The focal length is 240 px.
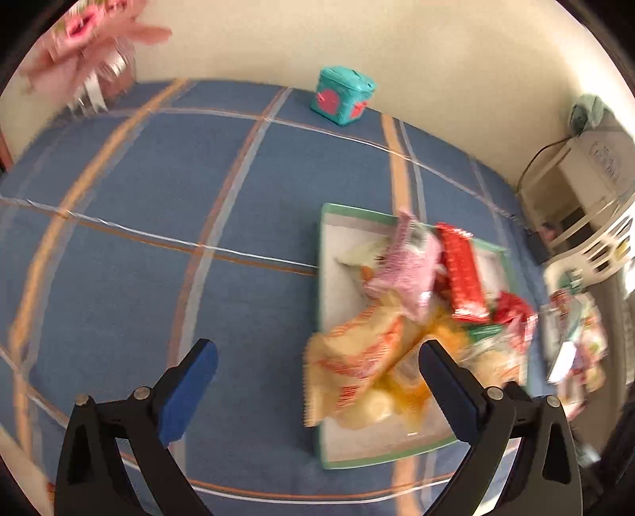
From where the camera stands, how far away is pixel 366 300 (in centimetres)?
22.6

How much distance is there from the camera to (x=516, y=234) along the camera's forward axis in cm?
38.5

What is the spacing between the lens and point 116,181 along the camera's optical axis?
21.1 centimetres

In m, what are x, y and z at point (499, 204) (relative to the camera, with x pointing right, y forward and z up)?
(0.398, 0.405, 0.148)

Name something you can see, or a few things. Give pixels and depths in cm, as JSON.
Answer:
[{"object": "blue plaid cloth", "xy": [159, 199], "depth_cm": 21.8}, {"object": "orange Swiss-roll pack", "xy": [353, 357], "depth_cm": 13.8}]

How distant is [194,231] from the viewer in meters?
0.217

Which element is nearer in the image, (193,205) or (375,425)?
(375,425)

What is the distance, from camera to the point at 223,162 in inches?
10.06

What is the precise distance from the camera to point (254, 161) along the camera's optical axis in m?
0.266

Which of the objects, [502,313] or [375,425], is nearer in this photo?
[375,425]

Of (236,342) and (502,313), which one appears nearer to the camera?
(236,342)

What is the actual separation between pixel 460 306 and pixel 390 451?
0.502ft

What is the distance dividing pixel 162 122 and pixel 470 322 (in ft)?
1.586

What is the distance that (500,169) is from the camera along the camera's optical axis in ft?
1.598

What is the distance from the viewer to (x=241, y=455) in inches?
5.85

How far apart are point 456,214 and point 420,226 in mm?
167

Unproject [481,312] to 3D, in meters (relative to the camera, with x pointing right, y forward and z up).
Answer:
(0.178, 0.218, -0.043)

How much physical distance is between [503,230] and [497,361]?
0.330 m
